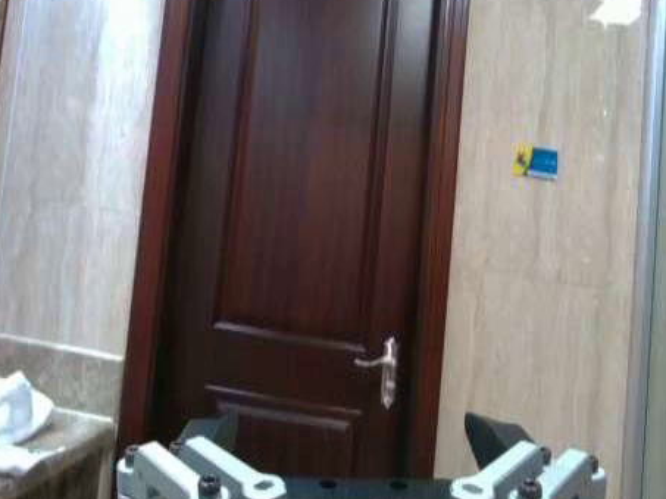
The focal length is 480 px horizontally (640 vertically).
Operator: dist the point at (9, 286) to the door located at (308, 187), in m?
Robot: approximately 0.82 m
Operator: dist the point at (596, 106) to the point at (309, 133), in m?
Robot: approximately 0.79 m
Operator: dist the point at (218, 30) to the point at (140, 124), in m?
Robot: approximately 0.32 m
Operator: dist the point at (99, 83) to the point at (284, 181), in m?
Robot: approximately 0.54 m
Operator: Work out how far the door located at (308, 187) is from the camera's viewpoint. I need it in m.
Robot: approximately 1.39 m
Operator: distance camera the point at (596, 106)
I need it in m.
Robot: approximately 1.33 m
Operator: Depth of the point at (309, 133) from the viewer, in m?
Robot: approximately 1.41 m
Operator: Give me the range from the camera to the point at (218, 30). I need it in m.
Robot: approximately 1.42 m
